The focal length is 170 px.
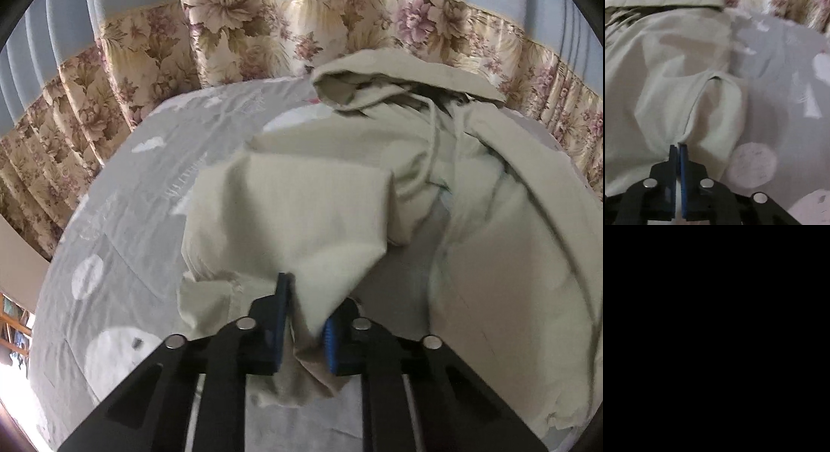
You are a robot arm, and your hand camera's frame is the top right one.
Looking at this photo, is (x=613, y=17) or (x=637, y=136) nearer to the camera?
(x=637, y=136)

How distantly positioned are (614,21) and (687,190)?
0.384 m

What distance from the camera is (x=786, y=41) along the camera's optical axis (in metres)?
0.368

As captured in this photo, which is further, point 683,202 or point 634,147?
point 634,147

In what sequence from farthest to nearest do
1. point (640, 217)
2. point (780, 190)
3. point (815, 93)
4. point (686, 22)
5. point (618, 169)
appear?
point (815, 93) → point (686, 22) → point (780, 190) → point (618, 169) → point (640, 217)

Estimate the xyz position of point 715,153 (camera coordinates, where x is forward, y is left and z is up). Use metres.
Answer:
(0.122, 0.001, -0.030)

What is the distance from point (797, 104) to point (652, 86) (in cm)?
21.8

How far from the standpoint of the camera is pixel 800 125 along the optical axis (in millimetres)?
232

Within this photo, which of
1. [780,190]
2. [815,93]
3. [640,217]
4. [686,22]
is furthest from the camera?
[815,93]

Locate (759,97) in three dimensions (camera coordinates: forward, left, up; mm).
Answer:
(249, -63, 21)

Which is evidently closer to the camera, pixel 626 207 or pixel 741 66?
pixel 626 207

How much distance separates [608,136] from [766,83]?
236mm

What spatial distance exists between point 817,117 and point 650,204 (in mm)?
268

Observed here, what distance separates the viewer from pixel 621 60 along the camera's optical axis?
140mm

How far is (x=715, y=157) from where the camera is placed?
122mm

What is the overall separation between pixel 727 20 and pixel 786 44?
153 mm

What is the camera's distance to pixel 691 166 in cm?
9.5

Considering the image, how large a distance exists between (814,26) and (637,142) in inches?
24.62

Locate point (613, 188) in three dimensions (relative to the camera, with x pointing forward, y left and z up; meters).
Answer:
(0.108, 0.078, -0.062)

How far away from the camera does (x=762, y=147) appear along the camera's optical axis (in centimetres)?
20.4

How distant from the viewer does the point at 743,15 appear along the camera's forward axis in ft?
1.389

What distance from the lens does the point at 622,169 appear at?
115mm

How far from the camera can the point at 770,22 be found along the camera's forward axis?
1.375 feet
